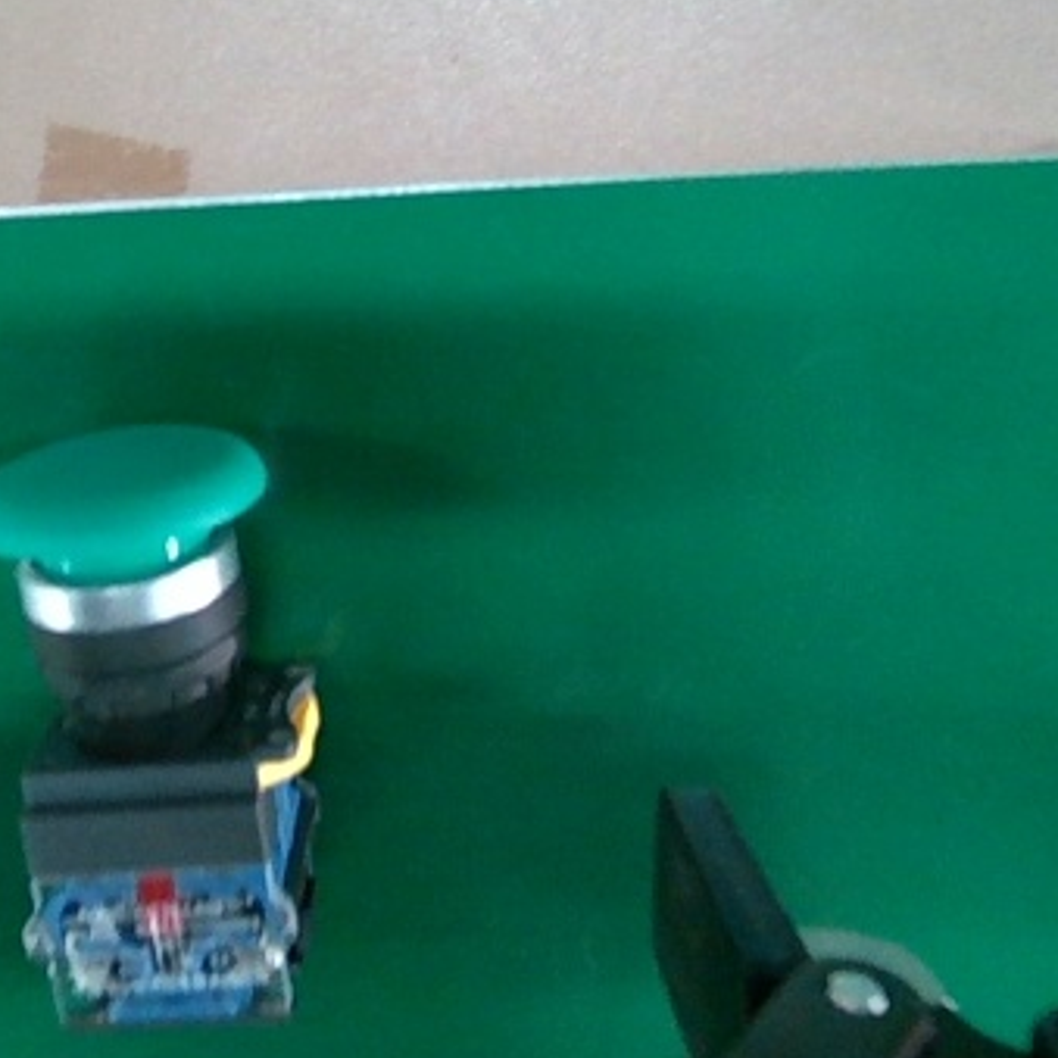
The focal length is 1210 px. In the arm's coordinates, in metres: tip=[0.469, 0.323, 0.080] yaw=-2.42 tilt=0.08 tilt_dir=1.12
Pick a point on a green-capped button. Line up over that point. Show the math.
Green-capped button: pixel (148, 750)
Where the gripper would land: (315, 806)
Error right in the image ≈ -0.021 m
Error up in the image ≈ 0.013 m
Image right, in the arm's axes = (cos(yaw), sin(yaw)) = (cos(-2.42), sin(-2.42)) = (-0.751, -0.661)
Image up, in the arm's axes = (-sin(yaw), cos(yaw)) = (0.661, -0.751)
Move = error right × image right + error up × image up = -0.021 × (-0.751, -0.661) + 0.013 × (0.661, -0.751) = (0.024, 0.004) m
New position = tip + move = (0.469, 0.323) + (0.024, 0.004) = (0.493, 0.327) m
Distance to move = √(0.024² + 0.004²) = 0.024 m
Lined up before moving (within 0.02 m)? 0.024 ≥ 0.02, so no
